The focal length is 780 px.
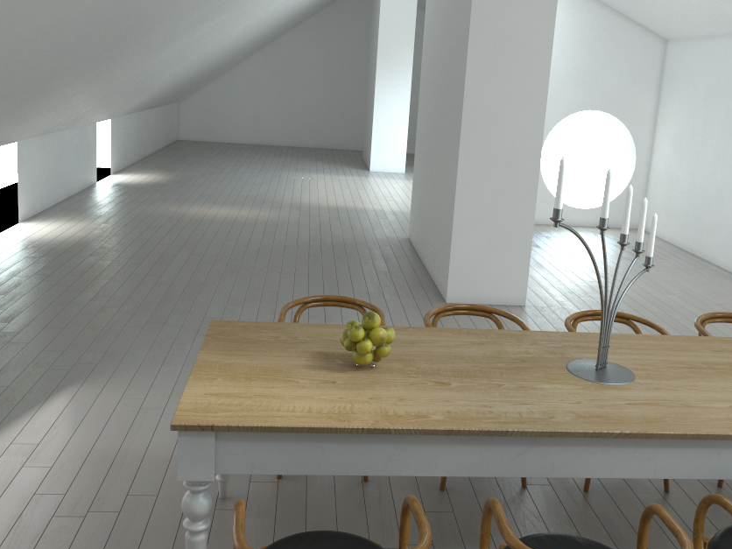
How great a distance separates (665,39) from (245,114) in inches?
439

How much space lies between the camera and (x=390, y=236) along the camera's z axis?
9273 millimetres

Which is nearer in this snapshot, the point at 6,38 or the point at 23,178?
the point at 6,38

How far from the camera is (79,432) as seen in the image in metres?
4.06

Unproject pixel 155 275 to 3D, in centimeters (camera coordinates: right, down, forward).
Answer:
(-188, 0, 701)

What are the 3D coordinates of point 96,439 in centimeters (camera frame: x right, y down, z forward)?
(-135, 83, 400)

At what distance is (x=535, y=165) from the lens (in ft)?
21.2

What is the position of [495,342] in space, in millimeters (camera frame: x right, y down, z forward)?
(554, 292, 3333)

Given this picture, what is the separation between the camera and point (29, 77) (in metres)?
5.79

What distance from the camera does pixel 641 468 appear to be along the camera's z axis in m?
2.63

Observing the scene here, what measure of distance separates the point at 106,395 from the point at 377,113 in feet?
37.2

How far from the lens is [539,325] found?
20.5 ft

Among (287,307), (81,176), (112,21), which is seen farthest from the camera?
(81,176)

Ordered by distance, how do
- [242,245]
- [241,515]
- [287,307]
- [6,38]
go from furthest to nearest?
[242,245]
[6,38]
[287,307]
[241,515]

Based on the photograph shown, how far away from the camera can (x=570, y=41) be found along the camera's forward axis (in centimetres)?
1012

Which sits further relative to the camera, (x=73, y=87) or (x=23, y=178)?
(x=23, y=178)

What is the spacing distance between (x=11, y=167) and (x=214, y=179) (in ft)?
37.0

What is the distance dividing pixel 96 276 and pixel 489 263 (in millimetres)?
3421

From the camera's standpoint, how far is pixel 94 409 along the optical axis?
14.2 feet

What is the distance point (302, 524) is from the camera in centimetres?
337

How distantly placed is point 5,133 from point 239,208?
343 centimetres

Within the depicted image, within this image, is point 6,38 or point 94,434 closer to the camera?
point 94,434

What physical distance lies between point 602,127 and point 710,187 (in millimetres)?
8803
